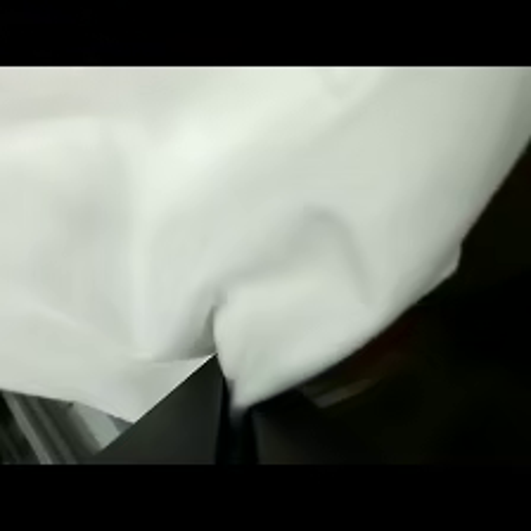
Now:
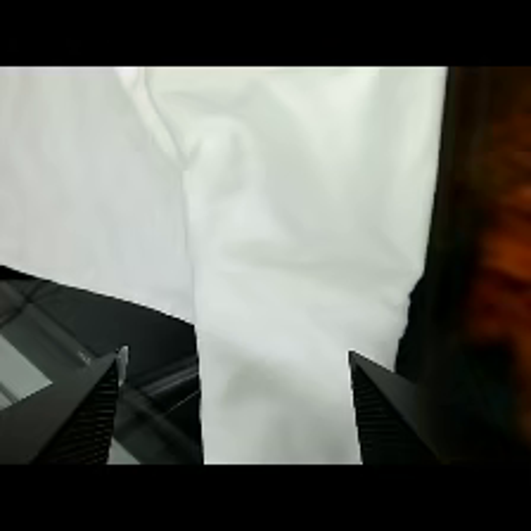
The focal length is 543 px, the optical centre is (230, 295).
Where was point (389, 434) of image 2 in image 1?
on the gripper
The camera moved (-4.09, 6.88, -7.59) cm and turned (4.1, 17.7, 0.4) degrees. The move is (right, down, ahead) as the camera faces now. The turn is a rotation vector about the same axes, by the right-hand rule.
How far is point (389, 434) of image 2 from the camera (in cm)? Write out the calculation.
Match in image 1: it moves with the camera, so can't triangulate
Depth ≈ 15.7 cm
